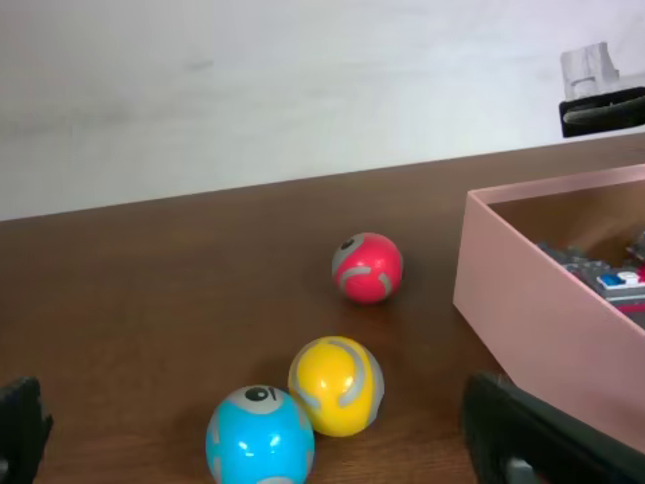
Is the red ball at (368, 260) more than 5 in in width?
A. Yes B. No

B

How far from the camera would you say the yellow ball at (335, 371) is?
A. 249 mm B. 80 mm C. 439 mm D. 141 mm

A

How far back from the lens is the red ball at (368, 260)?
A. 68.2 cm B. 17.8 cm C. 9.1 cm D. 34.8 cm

D

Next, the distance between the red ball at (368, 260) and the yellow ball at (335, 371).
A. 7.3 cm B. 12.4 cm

B

